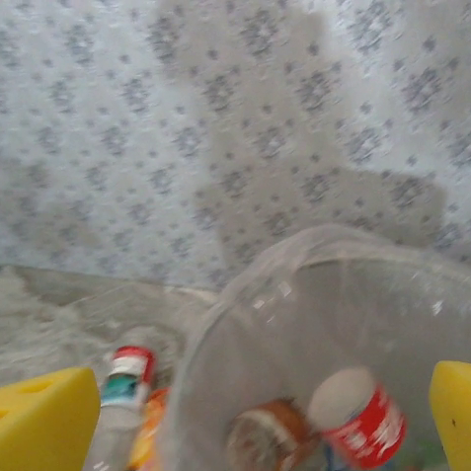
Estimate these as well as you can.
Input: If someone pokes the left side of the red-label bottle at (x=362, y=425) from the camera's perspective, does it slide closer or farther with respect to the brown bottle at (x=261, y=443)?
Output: farther
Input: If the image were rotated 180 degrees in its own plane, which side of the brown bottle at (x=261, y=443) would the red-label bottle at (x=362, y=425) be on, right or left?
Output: left
